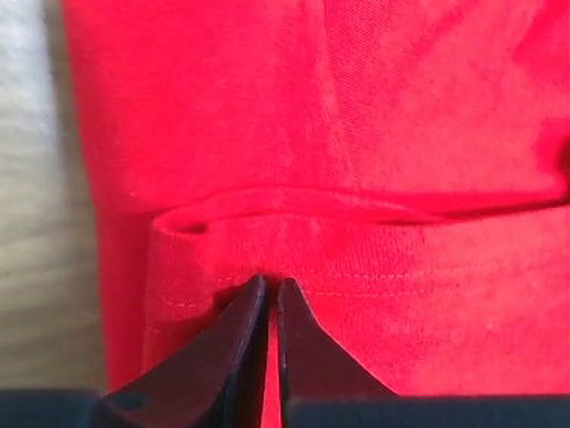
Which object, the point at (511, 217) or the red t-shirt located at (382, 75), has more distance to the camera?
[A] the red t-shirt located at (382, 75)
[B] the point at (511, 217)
[B] the point at (511, 217)
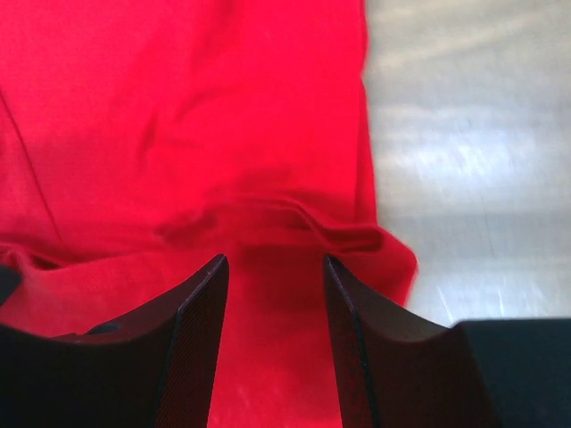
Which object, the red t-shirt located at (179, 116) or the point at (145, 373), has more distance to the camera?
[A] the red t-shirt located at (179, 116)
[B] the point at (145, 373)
[A] the red t-shirt located at (179, 116)
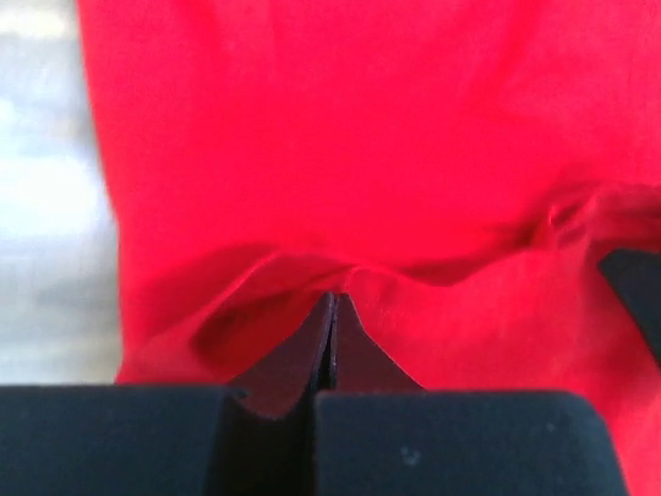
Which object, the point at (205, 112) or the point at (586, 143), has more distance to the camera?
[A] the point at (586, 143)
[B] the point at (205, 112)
[A] the point at (586, 143)
